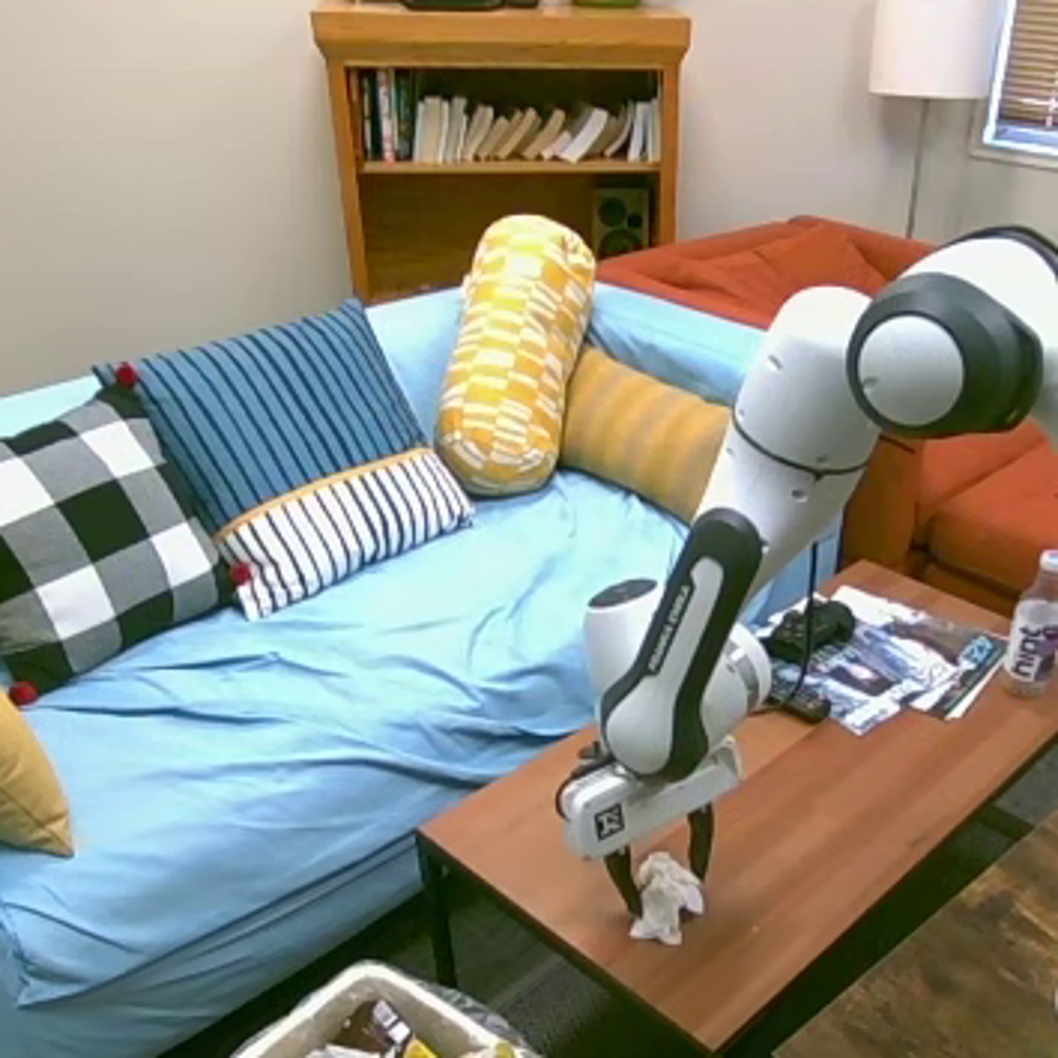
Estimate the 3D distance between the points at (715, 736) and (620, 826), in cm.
20.2
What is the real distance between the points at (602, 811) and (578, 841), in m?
0.04
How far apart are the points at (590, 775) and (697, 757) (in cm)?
18.1
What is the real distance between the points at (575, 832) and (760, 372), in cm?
47.5
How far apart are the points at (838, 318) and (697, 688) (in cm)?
30.1
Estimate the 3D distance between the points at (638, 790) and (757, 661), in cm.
19.3
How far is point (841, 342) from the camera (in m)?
0.83
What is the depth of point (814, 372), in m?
0.84
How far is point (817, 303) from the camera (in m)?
0.84
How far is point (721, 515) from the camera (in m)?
0.90
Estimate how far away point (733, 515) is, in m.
0.89
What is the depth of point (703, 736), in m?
0.97
